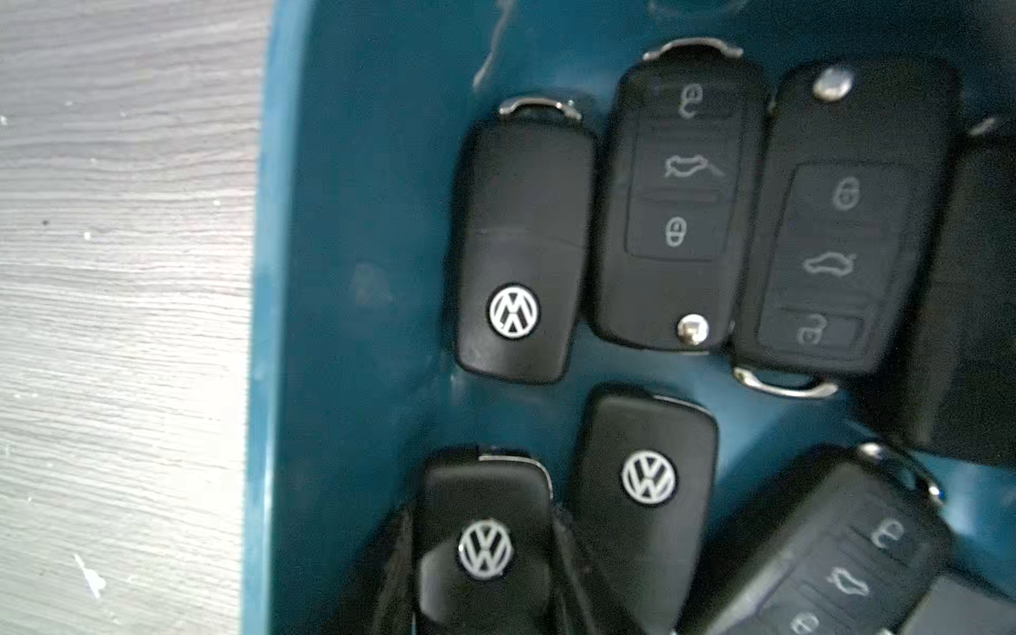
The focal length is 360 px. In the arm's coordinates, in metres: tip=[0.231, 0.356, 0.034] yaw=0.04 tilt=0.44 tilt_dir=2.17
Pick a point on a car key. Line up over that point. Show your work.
Car key: at (482, 496)
Spot straight below the gripper: (495, 522)
Offset right in the picture ≈ 0.001 m
Offset up in the picture ≈ 0.015 m
Picture right, in the arm's axes = (cos(yaw), sin(yaw)) = (cos(0.04), sin(0.04)) = (0.999, 0.040)
Picture up, in the arm's axes = (-sin(yaw), cos(yaw)) = (-0.040, 0.999)
Move = offset right · picture right + offset up · picture up = 0.001 · (0.999, 0.040) + 0.015 · (-0.040, 0.999) = (0.000, 0.015) m
Goal = tip + move = (0.231, 0.356) + (0.000, 0.015) = (0.231, 0.371) m
Distance to move = √(0.000² + 0.015²) = 0.015 m
Already lined up (within 0.02 m)? 0.015 < 0.02, so yes
